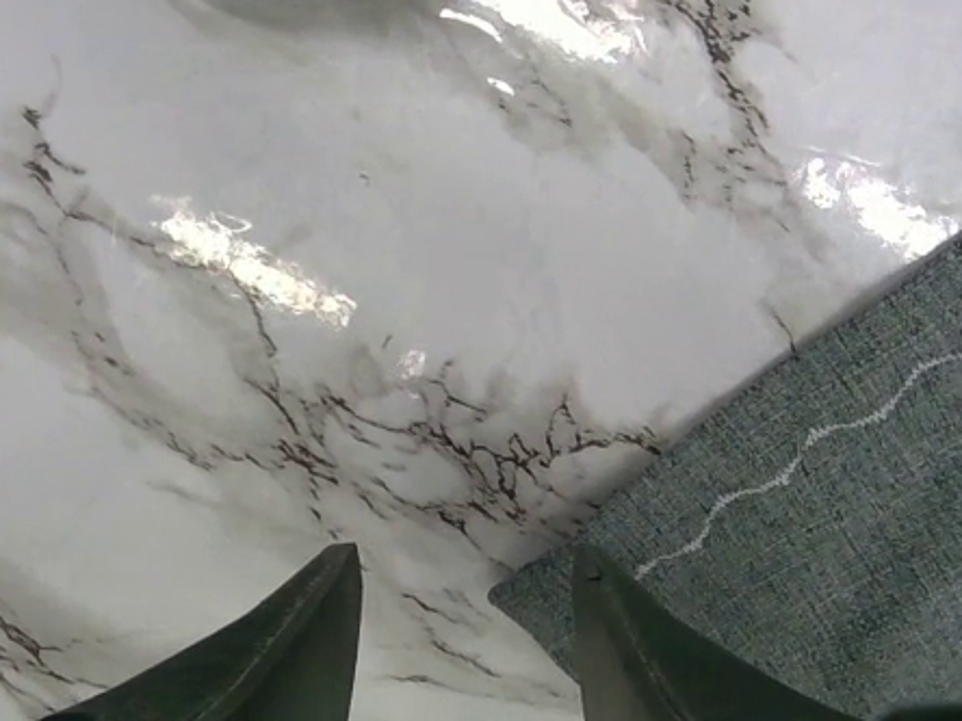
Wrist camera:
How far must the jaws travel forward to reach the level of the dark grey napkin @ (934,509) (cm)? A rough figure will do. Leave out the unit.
2
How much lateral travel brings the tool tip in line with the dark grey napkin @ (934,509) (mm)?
right: 96
